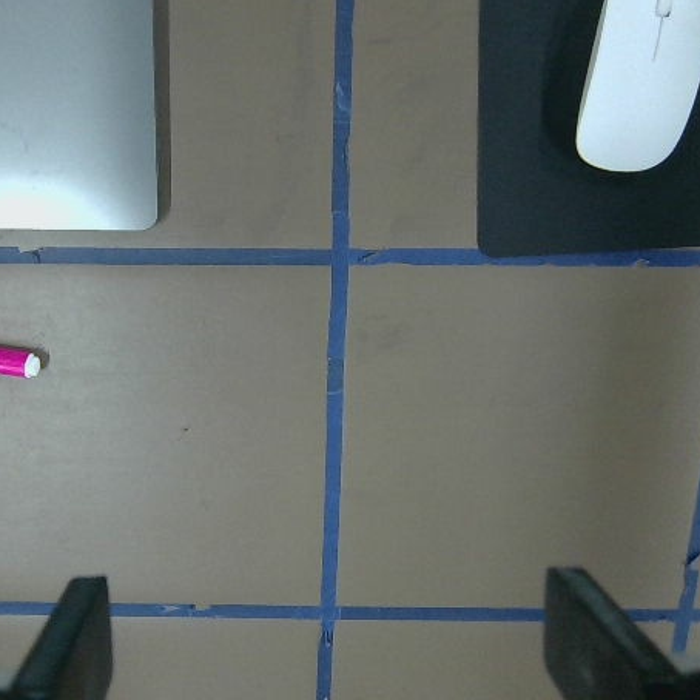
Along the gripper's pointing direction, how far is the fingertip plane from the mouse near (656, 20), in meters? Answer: ~0.233 meters
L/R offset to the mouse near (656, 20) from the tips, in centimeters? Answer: Right by 18.7 centimeters
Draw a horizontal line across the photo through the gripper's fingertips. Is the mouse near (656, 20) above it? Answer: Yes
